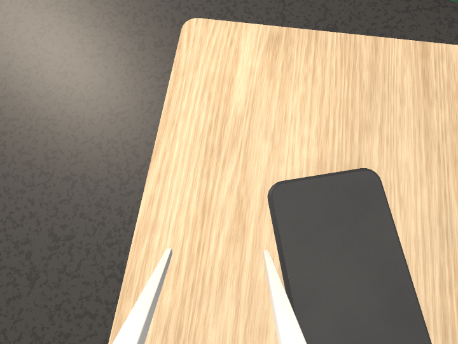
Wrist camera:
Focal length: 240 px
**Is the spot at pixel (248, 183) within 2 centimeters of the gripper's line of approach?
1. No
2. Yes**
1

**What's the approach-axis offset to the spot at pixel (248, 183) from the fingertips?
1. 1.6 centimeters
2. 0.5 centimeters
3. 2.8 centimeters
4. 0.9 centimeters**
3

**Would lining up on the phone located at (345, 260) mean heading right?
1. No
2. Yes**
2

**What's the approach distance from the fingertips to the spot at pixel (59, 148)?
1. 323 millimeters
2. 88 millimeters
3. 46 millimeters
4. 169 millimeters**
3

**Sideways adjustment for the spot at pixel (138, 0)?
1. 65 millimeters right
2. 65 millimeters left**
2

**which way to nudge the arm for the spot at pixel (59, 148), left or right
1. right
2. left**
2

